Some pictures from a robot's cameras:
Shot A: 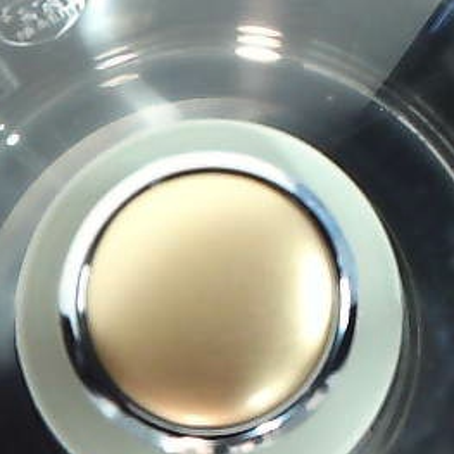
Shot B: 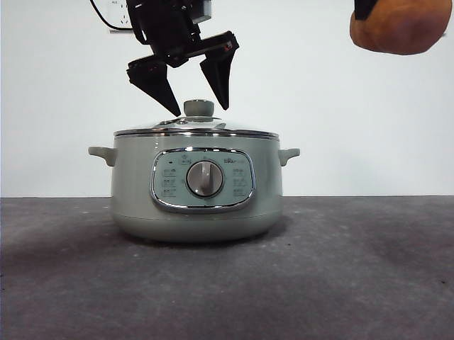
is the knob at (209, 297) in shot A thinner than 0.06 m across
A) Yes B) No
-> A
